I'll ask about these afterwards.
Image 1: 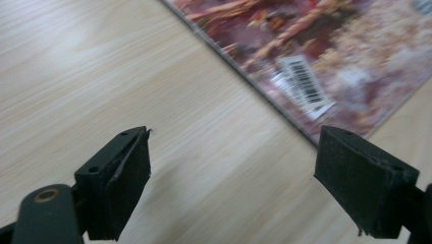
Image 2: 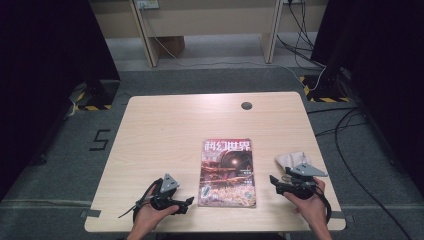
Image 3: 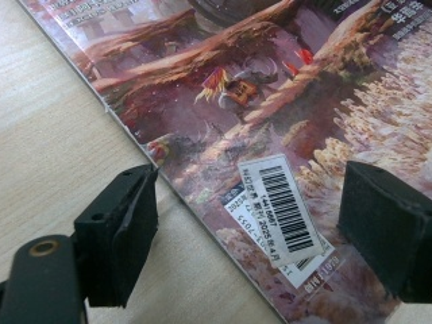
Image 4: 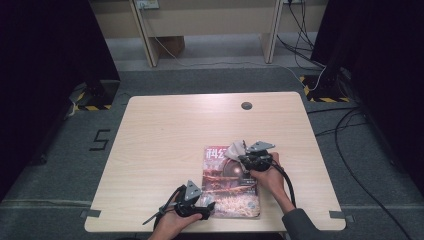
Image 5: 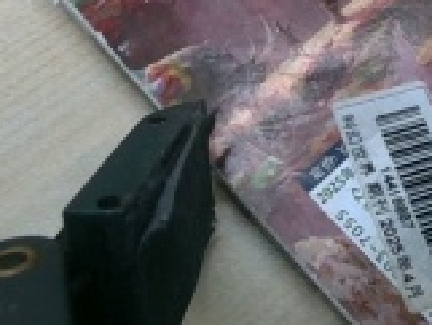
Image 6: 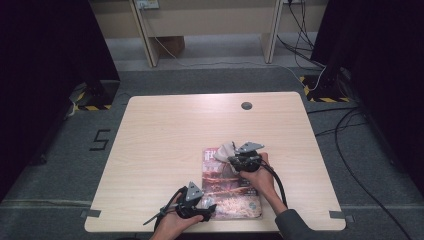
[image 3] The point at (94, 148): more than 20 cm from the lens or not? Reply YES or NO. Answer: NO.
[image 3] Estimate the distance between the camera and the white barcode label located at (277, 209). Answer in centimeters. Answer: 10.4
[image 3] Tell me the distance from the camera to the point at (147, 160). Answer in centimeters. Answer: 11.9
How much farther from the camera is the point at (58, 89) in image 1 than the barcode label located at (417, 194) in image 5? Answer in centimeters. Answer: 3.8
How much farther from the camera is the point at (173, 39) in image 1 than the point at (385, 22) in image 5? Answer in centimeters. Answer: 4.7
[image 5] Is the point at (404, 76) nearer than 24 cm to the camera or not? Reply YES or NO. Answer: YES.
